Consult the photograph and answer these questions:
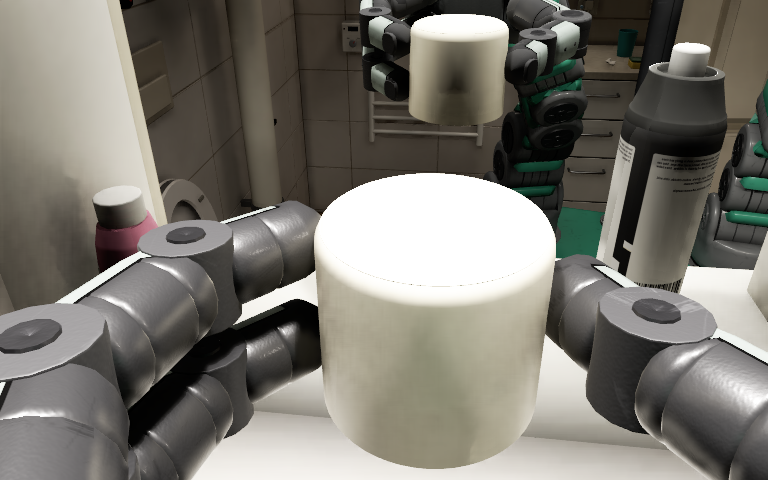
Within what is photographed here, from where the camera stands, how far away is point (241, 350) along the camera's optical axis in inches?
4.46

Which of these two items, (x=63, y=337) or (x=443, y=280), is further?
(x=443, y=280)

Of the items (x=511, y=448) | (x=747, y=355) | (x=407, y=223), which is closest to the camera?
(x=747, y=355)

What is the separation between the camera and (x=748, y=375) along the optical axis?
8.4cm

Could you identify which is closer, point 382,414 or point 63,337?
point 63,337

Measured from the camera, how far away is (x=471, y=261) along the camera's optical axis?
100 millimetres

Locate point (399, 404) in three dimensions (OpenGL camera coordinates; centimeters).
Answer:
(0.3, -3.0, -10.9)

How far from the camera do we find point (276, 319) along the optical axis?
12.4cm

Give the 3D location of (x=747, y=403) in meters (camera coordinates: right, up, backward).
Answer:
(0.049, -0.022, -0.081)

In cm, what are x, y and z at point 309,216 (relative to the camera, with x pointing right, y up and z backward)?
(-1.5, 0.5, -11.8)

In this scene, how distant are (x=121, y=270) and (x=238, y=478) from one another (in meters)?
0.193

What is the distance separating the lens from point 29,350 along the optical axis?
72 mm

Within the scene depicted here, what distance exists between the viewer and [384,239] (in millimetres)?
106

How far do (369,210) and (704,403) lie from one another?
0.064 m

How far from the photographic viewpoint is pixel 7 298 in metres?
0.273

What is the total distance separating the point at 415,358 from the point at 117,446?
51mm

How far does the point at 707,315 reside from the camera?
99 mm

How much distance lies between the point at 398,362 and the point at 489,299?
20mm

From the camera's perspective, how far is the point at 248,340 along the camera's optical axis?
0.118m

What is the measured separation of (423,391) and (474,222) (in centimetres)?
3.2

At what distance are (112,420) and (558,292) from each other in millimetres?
80

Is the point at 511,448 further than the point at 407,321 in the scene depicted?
Yes

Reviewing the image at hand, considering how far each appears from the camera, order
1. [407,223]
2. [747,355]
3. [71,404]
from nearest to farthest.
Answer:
[71,404], [747,355], [407,223]
